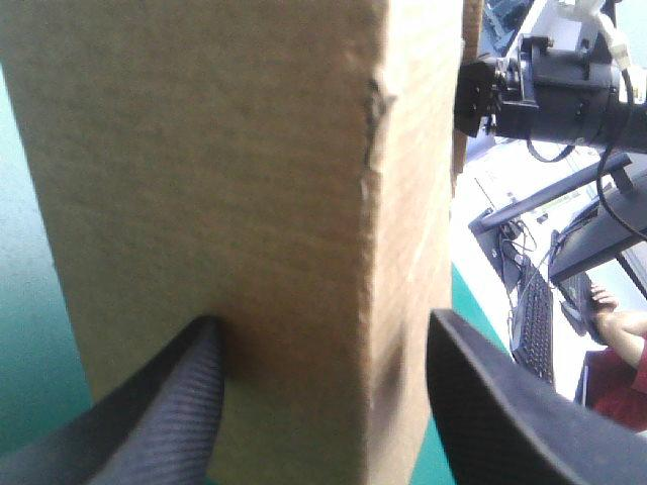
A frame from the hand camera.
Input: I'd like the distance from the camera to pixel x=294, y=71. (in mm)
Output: 86 millimetres
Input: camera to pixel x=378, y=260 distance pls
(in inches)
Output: 3.7 inches
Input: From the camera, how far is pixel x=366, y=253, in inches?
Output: 3.6 inches
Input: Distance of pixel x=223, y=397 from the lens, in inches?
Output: 4.6 inches
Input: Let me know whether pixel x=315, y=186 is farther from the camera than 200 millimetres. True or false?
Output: False
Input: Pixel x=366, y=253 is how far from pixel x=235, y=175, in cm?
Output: 3.0 centimetres
